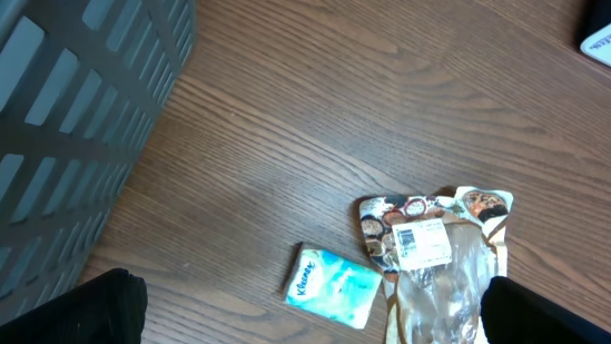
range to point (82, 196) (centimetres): 21.6
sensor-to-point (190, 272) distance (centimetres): 32.2
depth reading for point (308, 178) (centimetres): 34.2
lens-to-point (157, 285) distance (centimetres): 31.8
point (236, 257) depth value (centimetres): 32.9
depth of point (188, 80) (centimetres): 32.8
